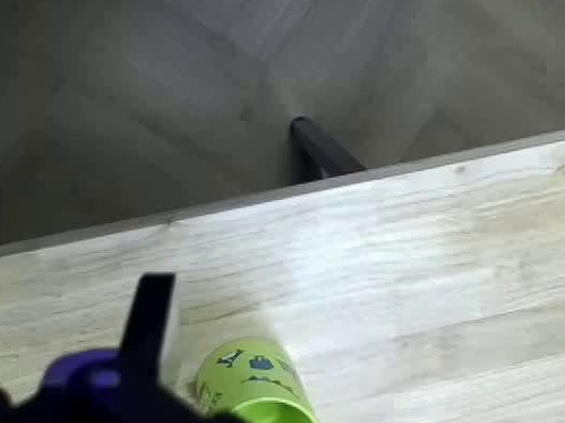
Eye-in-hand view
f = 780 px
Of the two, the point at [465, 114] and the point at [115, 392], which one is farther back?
the point at [465, 114]
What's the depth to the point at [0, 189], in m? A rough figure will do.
around 1.2 meters
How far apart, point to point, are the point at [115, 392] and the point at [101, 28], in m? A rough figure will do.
around 1.2 meters
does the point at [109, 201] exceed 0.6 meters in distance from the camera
yes
